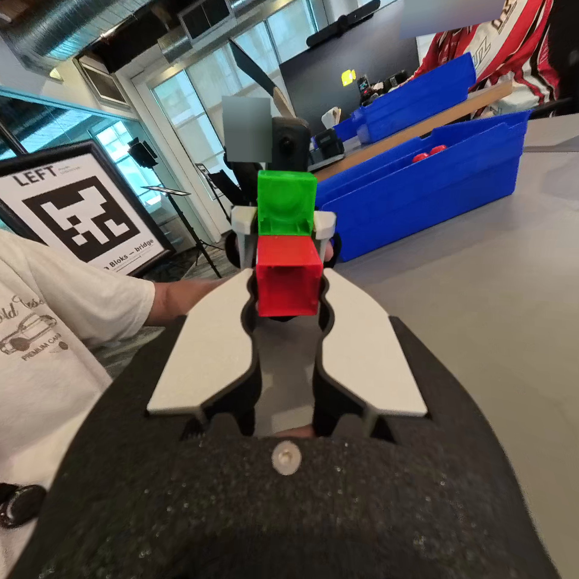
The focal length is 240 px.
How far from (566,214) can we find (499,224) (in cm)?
5.7

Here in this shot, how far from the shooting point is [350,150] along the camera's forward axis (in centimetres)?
87.0

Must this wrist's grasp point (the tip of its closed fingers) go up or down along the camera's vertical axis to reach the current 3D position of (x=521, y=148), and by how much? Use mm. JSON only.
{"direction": "up", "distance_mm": 178}

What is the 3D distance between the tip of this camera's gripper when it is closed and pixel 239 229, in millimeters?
43

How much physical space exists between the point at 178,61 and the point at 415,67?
135.79 inches

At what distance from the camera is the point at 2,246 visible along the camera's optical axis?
31.9 cm

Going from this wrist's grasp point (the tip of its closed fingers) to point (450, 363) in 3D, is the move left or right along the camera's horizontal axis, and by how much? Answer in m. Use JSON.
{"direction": "right", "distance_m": 0.125}

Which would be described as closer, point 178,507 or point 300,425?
point 178,507

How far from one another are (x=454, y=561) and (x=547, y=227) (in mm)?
365

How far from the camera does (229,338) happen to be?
0.082 m

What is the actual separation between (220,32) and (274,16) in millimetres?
1028

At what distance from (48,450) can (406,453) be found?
0.396 m

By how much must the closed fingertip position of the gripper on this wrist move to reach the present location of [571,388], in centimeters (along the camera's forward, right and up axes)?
(0.2, 17.0, -6.9)

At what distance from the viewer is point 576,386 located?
0.477ft

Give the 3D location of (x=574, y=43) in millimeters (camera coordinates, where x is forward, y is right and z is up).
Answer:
(890, 1042, 902)

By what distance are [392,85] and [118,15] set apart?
10.619ft

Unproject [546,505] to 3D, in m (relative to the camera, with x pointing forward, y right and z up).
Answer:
(0.114, 0.120, -0.101)

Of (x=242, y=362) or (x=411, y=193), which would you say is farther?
(x=411, y=193)

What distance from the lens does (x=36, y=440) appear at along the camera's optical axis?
269 millimetres

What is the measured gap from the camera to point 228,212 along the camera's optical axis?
4.834 meters

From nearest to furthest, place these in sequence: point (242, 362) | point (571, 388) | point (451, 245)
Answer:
point (242, 362)
point (571, 388)
point (451, 245)

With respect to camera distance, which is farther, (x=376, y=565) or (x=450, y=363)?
(x=450, y=363)

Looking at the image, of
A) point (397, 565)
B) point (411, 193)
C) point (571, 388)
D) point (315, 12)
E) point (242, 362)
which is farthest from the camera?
point (315, 12)

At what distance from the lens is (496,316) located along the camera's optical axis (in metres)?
0.206

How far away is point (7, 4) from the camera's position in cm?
227.6

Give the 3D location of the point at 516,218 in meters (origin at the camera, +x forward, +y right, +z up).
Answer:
(0.306, 0.286, 0.089)

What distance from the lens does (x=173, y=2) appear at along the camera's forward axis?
310.6 cm
